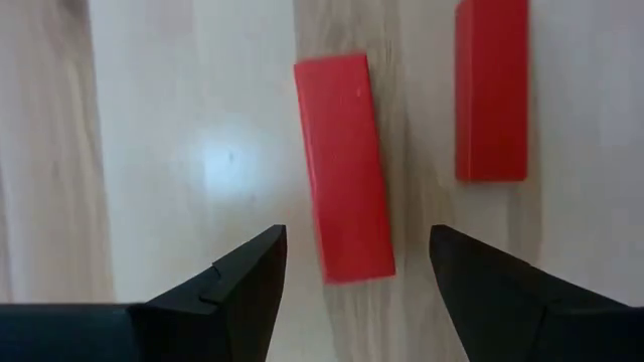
Report the longest visible dimension of the red block.
Roughly 8.7 cm
camera to the red block distance pls
Roughly 12.4 cm
open gripper how much for the red block?
Roughly 2.8 cm
